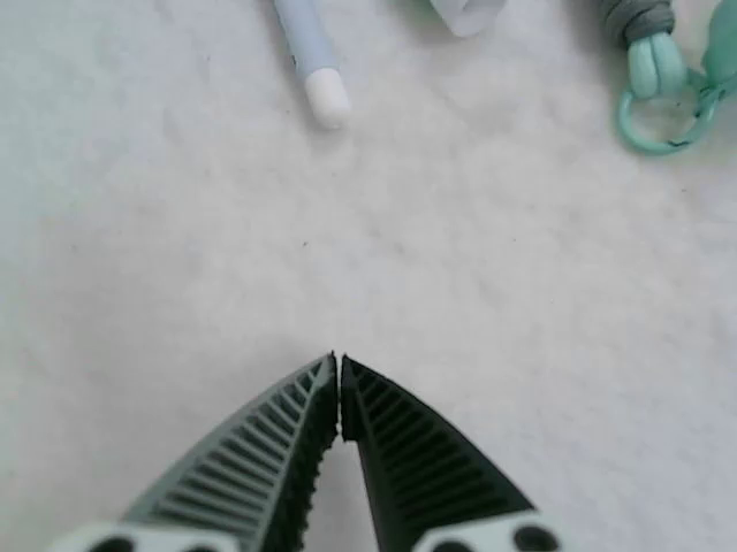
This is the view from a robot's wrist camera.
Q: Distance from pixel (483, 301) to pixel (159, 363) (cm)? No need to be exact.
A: Around 11 centimetres
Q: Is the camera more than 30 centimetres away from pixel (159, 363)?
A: No
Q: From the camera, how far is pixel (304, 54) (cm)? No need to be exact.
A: Around 18 centimetres
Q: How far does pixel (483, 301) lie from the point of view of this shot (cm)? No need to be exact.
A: Around 17 centimetres
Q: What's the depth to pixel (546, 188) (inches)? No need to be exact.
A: Around 7 inches
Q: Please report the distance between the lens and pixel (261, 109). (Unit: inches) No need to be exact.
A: Around 8 inches
